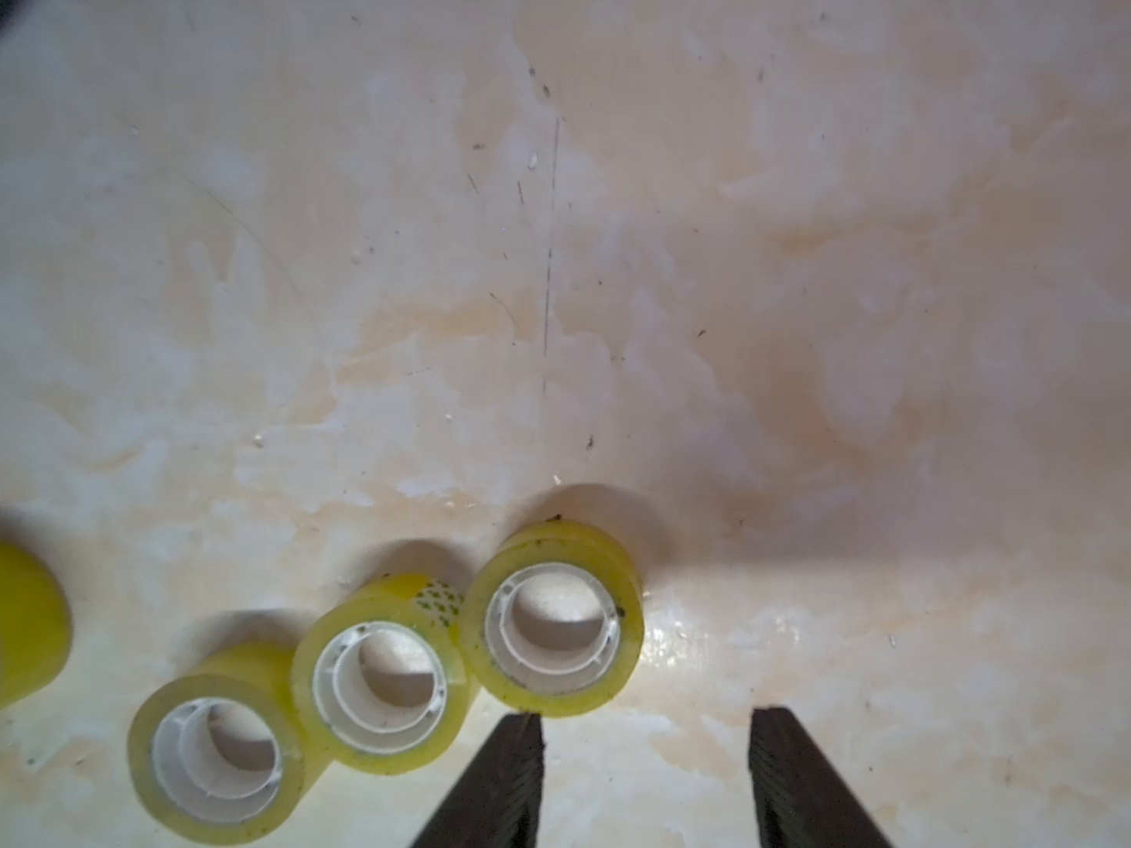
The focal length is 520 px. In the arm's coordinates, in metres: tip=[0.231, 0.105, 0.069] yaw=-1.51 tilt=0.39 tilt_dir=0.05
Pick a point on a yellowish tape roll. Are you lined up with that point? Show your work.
Yellowish tape roll: at (555, 668)
Where the gripper would land: (637, 641)
Gap right in the image ≈ -0.024 m
Gap up in the image ≈ -0.010 m
Image right, in the arm's axes = (cos(yaw), sin(yaw)) = (cos(-1.51), sin(-1.51)) = (0.061, -0.998)
Image up, in the arm's axes = (-sin(yaw), cos(yaw)) = (0.998, 0.061)
Move = gap right × image right + gap up × image up = -0.024 × (0.061, -0.998) + (-0.010) × (0.998, 0.061) = (-0.011, 0.023) m
Target = tip + move = (0.231, 0.105) + (-0.011, 0.023) = (0.220, 0.128) m
Length of the move = √((-0.011)² + 0.023²) = 0.025 m
Lined up (within 0.02 m)? 0.025 ≥ 0.02, so no
